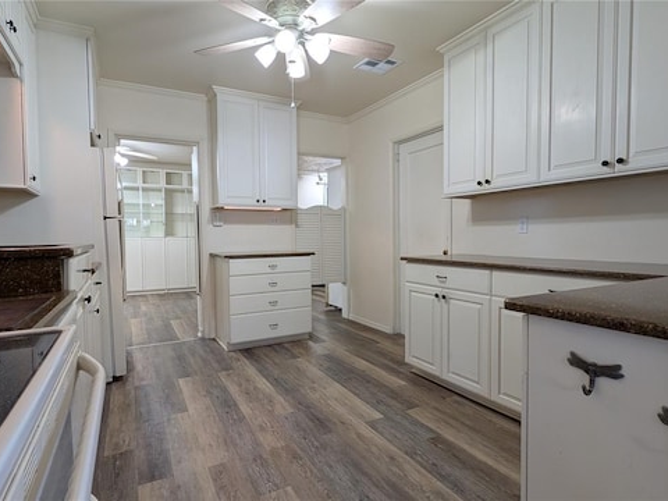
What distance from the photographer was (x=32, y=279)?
4.07 feet

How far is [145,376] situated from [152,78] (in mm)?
2537

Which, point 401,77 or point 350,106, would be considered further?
point 350,106

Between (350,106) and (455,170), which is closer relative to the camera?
(455,170)

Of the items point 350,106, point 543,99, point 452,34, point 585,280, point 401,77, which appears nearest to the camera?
point 585,280

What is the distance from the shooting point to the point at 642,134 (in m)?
1.78

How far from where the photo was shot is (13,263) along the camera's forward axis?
120 cm

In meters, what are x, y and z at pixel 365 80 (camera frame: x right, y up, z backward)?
(0.28, 1.57, -3.36)

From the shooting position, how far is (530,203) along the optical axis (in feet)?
8.24

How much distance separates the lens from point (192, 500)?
56.5 inches

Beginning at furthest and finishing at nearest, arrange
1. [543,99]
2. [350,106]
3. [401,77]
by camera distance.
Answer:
[350,106]
[401,77]
[543,99]

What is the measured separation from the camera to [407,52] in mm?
2837

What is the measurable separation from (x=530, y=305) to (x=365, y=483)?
44.6 inches

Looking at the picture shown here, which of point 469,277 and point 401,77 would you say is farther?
point 401,77

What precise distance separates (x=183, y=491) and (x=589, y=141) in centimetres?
255

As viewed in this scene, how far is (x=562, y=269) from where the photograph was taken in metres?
1.80

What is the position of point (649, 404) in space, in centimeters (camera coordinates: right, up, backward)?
(59, -29, -71)

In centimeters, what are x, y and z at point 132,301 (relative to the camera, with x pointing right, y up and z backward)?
(-315, -79, -553)

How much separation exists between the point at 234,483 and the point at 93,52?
9.69 ft

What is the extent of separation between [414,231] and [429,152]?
77 cm

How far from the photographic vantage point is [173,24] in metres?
2.37

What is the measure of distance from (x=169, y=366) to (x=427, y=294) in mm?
2096

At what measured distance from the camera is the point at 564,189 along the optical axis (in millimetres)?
2326
